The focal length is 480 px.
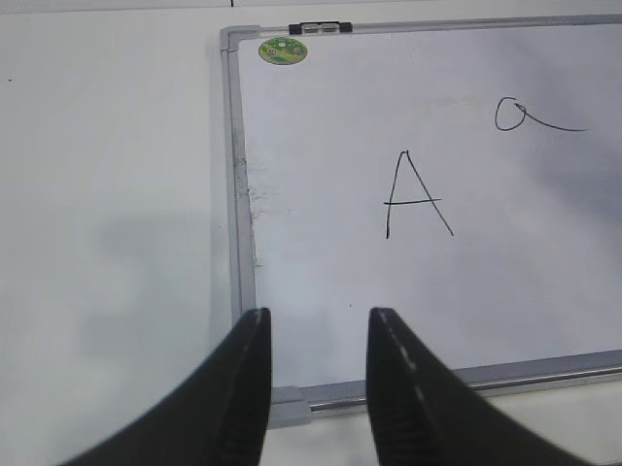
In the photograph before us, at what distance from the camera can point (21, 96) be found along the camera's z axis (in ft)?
1.609

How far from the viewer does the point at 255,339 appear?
0.321 feet

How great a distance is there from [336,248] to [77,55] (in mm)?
382

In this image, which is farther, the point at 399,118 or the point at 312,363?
the point at 399,118

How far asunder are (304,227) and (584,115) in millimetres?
326

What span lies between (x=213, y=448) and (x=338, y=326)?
0.914 feet

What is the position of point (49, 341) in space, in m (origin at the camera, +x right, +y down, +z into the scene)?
(-0.179, 0.085, 0.329)

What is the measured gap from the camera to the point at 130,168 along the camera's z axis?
434 mm

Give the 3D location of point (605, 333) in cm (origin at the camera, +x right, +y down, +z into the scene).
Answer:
(20.9, 8.3, 34.2)

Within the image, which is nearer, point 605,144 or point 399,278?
point 399,278

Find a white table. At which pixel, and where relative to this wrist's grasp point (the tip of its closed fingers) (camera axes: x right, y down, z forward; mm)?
[107,194], offset (-177, -51, 293)

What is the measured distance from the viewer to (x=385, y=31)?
58.4 centimetres

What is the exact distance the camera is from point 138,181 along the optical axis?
425 millimetres

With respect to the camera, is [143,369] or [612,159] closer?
[143,369]

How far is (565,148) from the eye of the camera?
464mm

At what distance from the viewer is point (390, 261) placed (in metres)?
0.373

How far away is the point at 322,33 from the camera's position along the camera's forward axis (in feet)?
1.889

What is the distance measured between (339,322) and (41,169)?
0.984ft
